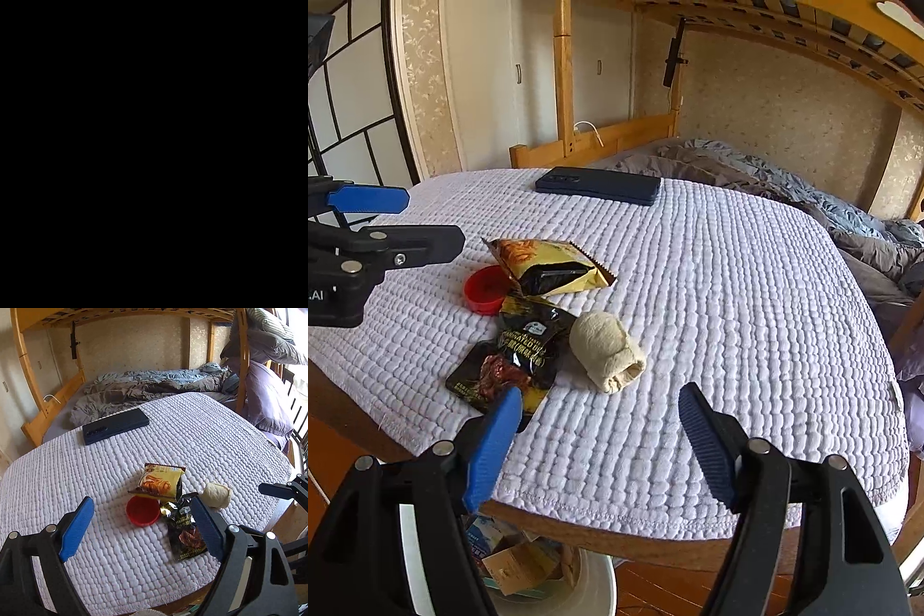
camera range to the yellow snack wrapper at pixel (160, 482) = 185 mm
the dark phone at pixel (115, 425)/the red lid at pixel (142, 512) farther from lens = the dark phone
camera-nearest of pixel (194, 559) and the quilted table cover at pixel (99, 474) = pixel (194, 559)
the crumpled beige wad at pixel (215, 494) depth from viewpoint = 187 mm
